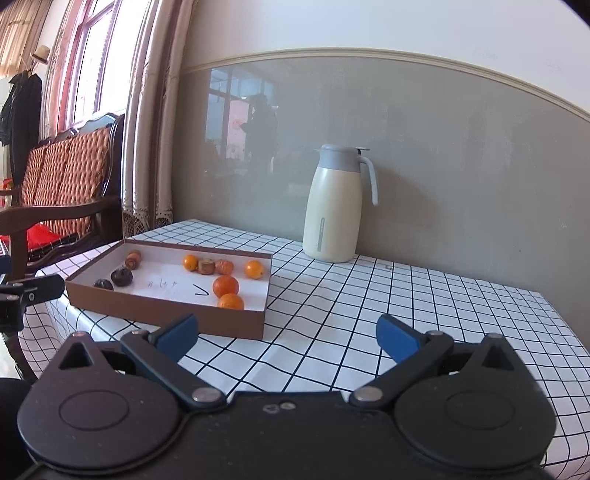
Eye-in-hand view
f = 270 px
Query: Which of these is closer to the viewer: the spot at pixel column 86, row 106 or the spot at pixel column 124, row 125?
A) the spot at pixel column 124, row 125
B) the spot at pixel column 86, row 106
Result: A) the spot at pixel column 124, row 125
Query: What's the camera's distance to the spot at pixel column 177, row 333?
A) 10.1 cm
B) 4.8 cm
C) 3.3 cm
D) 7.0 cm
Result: A) 10.1 cm
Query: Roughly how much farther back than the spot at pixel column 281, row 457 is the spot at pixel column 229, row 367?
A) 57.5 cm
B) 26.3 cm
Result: B) 26.3 cm
